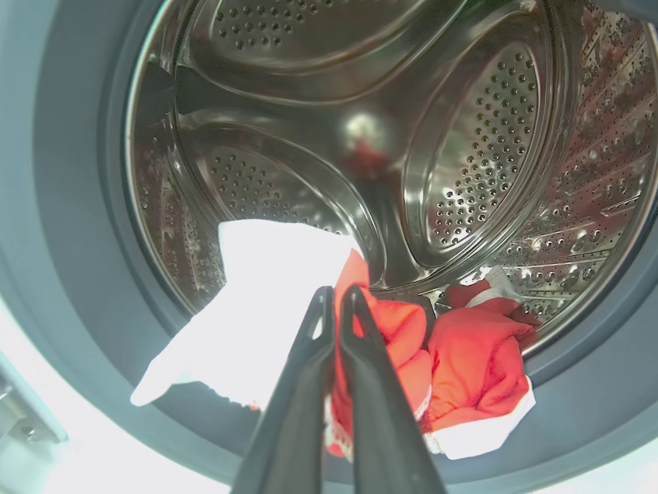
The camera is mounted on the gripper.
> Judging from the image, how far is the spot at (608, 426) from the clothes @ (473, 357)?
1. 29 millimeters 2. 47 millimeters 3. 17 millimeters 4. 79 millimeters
4. 79 millimeters
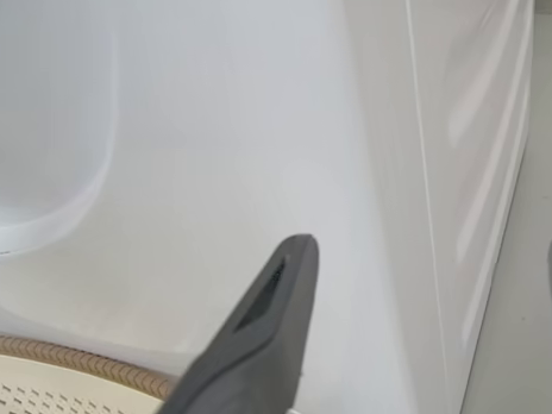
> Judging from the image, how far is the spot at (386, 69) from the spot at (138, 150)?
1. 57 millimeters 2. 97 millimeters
2. 97 millimeters
